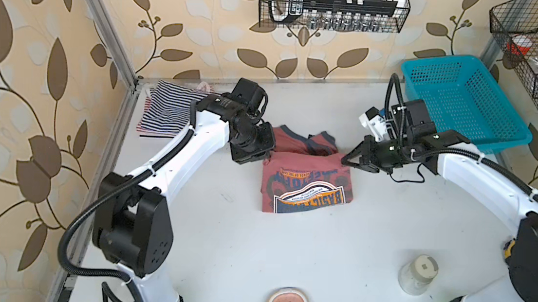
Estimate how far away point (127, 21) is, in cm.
109.5
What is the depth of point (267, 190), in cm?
88.8
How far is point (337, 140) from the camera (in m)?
1.077
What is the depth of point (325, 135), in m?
1.077
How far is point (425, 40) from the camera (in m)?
1.131
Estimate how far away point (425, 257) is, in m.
0.753
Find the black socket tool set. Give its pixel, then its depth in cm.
(337, 7), 84.5 cm
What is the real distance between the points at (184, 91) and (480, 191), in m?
0.854
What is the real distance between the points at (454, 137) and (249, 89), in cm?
39.1
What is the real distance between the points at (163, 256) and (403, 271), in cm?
55.6
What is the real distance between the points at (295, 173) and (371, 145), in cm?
18.6
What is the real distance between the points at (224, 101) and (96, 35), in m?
0.661
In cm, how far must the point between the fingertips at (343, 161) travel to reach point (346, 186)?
7.1
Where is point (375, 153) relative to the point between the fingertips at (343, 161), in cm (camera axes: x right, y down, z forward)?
5.3, -2.6, -8.8
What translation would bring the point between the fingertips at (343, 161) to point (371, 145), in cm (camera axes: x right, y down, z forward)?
4.4, -4.5, -8.7
